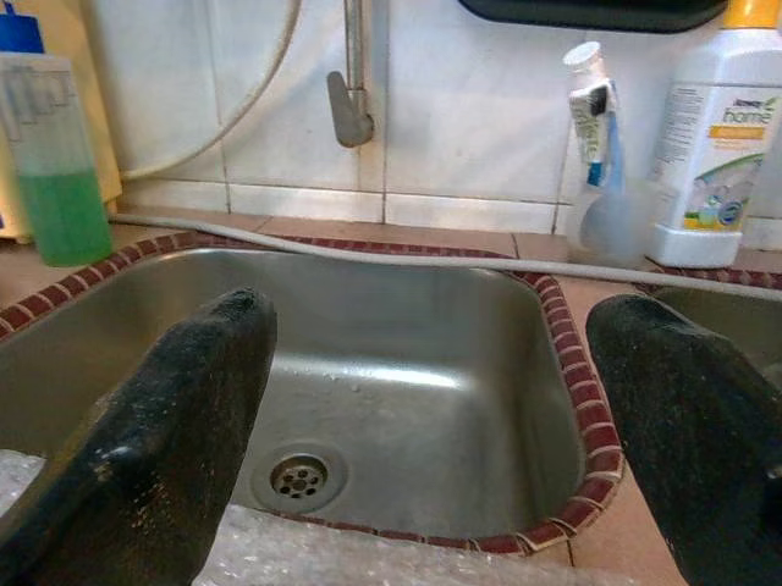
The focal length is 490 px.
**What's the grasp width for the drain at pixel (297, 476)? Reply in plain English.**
Something like 0.051 m.

